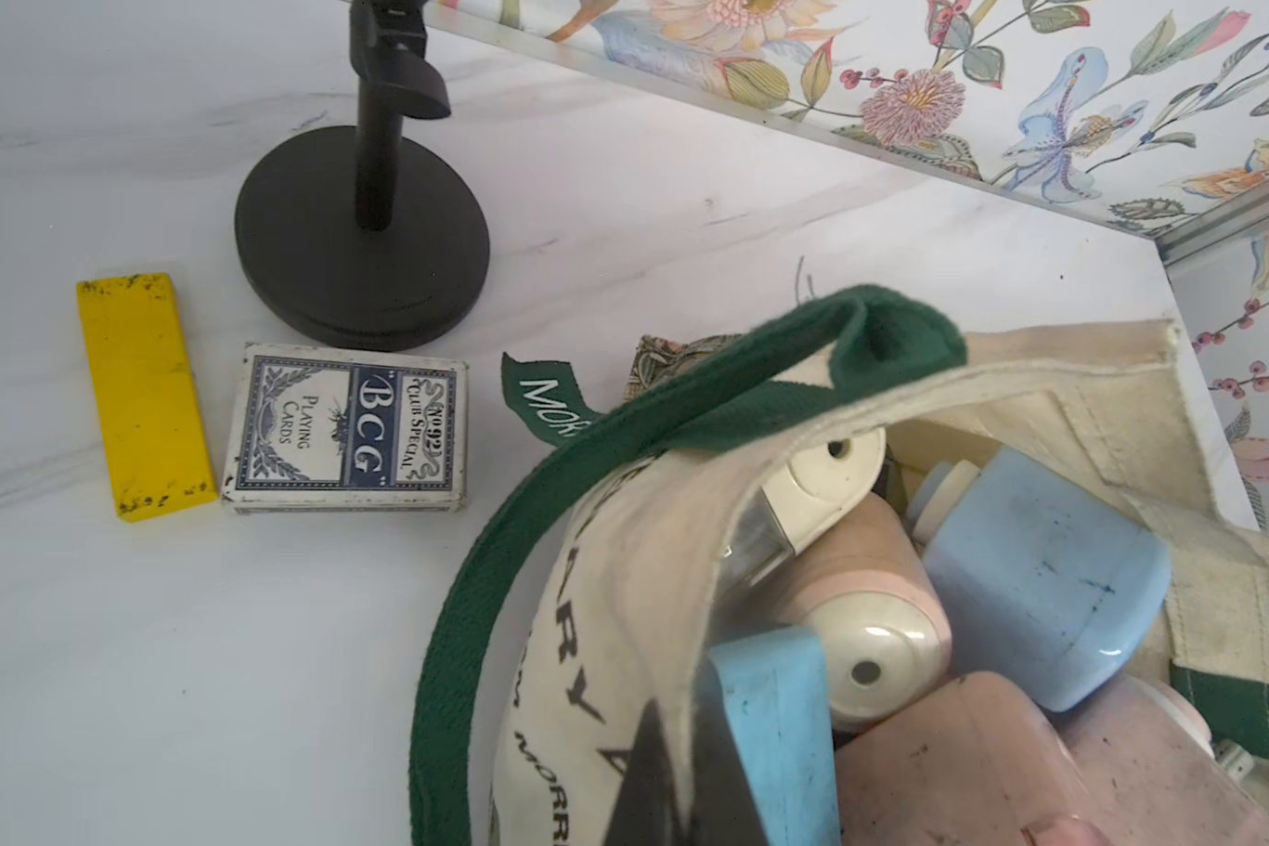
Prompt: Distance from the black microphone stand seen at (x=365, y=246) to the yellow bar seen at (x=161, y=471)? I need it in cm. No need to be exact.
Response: Straight line: 12 centimeters.

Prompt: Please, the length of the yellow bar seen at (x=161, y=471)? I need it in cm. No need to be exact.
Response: I make the yellow bar seen at (x=161, y=471) about 9 centimeters.

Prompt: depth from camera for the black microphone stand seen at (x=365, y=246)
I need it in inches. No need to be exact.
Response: 12 inches, roughly.

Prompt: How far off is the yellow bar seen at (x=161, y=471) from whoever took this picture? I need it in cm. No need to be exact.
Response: About 24 centimeters.

